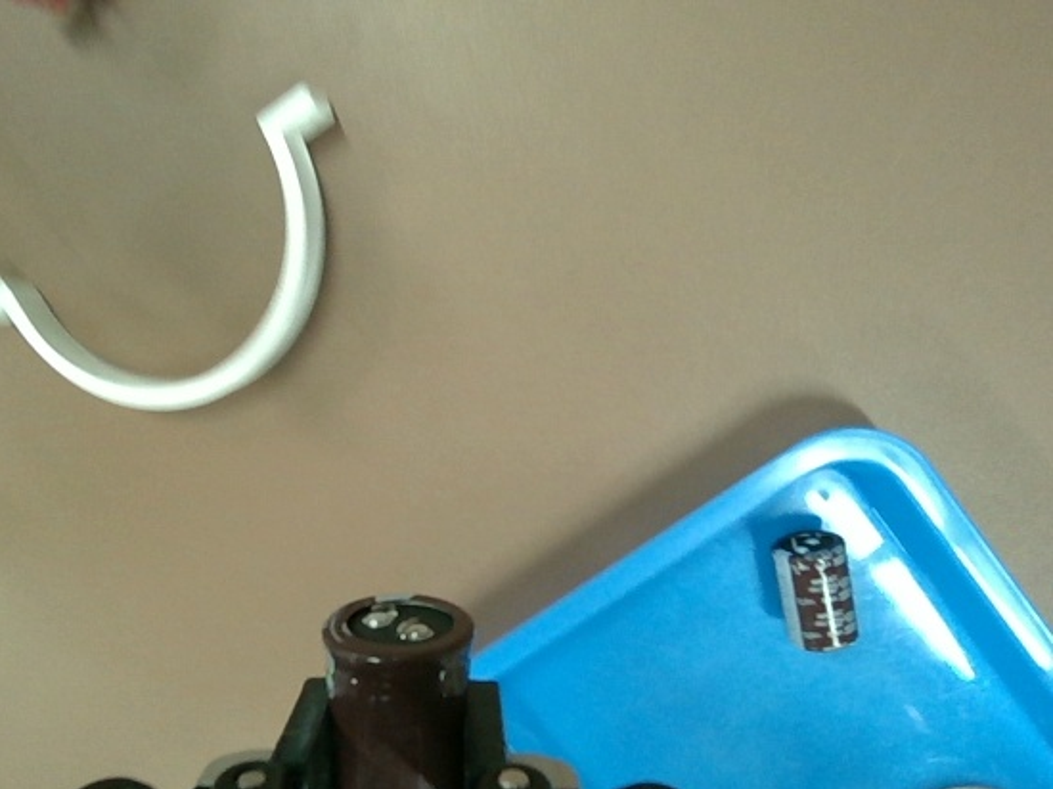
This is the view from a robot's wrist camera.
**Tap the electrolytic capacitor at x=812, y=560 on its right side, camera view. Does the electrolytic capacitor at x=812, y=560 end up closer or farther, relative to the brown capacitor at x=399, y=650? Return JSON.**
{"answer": "closer"}

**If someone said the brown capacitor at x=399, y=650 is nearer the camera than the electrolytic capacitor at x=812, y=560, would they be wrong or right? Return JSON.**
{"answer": "right"}

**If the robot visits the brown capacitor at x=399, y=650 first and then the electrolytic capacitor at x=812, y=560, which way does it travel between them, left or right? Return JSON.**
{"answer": "right"}

